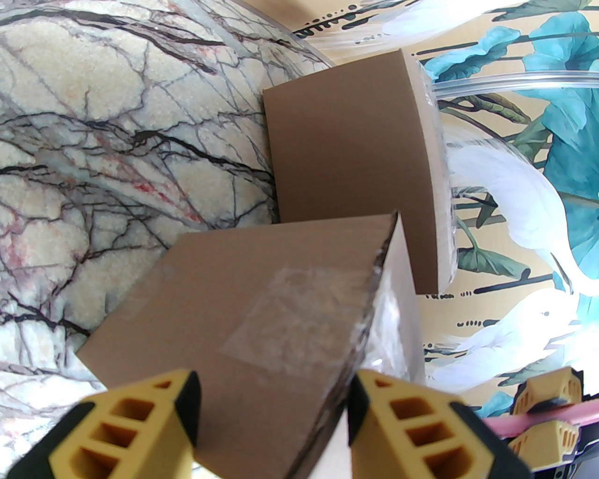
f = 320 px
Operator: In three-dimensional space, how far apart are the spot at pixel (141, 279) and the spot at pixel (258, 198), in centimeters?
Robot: Looks like 15.2 centimeters.
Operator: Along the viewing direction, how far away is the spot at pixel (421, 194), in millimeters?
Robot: 244 millimeters from the camera.
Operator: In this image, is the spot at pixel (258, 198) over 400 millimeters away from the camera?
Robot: No.
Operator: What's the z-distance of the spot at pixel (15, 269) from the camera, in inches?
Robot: Maybe 5.3 inches.
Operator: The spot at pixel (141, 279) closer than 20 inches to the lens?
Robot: Yes.
